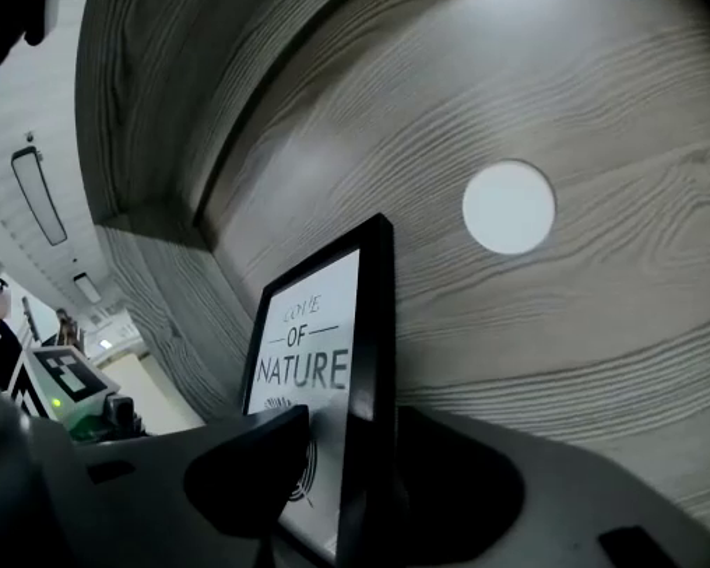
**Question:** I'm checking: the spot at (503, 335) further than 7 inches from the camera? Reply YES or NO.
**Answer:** NO

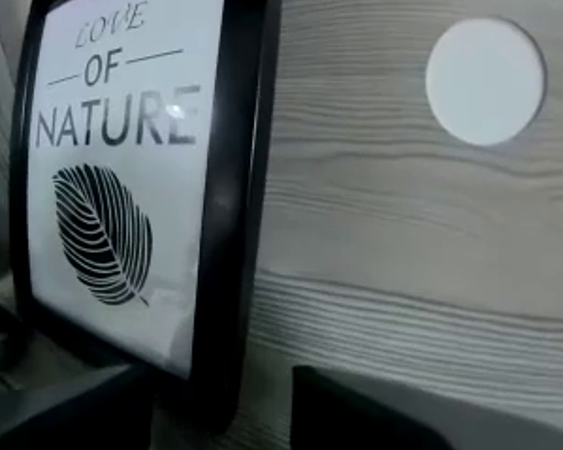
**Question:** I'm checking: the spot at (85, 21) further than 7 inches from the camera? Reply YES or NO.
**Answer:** NO

